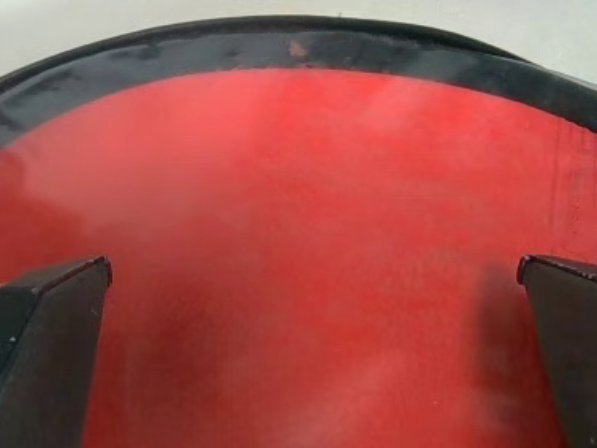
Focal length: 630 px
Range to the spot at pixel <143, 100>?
15.1 centimetres
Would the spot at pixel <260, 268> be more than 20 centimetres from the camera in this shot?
no
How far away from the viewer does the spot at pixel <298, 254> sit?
11.9 centimetres
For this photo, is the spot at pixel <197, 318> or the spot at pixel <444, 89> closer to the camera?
the spot at pixel <197, 318>
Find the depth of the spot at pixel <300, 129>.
14.2 centimetres
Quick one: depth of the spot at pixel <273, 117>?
14.5 centimetres
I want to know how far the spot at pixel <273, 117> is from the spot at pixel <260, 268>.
4.4 centimetres
